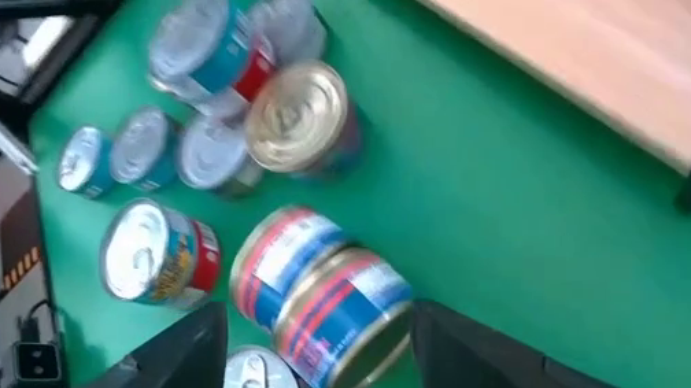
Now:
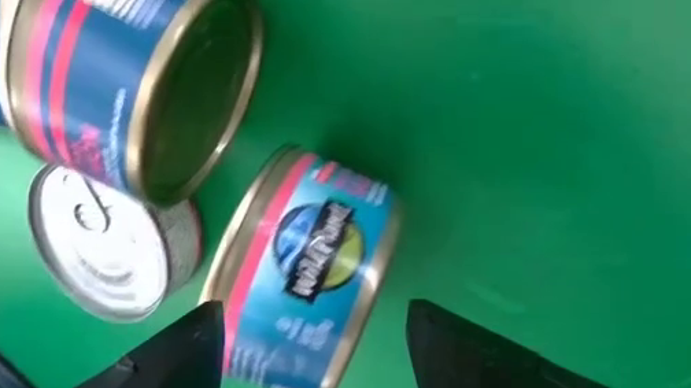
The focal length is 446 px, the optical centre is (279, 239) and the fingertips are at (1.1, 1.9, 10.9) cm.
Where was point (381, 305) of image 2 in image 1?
out of view
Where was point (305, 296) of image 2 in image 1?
out of view
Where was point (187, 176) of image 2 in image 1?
out of view
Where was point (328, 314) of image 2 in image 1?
out of view
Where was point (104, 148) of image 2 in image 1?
[325, 358]
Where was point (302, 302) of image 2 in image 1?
out of view
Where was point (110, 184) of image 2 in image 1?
[312, 377]
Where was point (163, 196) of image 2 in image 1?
out of view
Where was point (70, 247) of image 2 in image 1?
out of view
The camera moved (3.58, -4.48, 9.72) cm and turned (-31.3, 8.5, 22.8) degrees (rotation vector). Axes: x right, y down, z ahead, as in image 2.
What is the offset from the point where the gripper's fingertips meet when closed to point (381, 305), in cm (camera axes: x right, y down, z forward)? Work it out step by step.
Match in image 1: out of view, so can't triangulate
Depth by eye ≈ 19.9 cm
Right of the camera = (x - centre x) · depth / focal length = (381 - 279) · 19.9 / 446 = 4.6 cm
Down from the camera = (y - centre y) · depth / focal length = (305 - 239) · 19.9 / 446 = 2.9 cm
Offset = (right, down, depth) - fingertips = (4.6, 2.9, 19.9) - (1.1, 1.9, 10.9) = (3.5, 1.0, 9.0) cm
If I closed now, would that point be between the fingertips? no
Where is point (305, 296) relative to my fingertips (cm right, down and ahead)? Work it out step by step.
Match in image 1: out of view, so can't triangulate
Depth by eye ≈ 11.9 cm
Right of the camera = (x - centre x) · depth / focal length = (305 - 279) · 11.9 / 446 = 0.7 cm
Down from the camera = (y - centre y) · depth / focal length = (296 - 239) · 11.9 / 446 = 1.5 cm
Offset = (right, down, depth) - fingertips = (0.7, 1.5, 11.9) - (1.1, 1.9, 10.9) = (-0.4, -0.4, 1.0) cm
If I closed now, would that point be between the fingertips? maybe
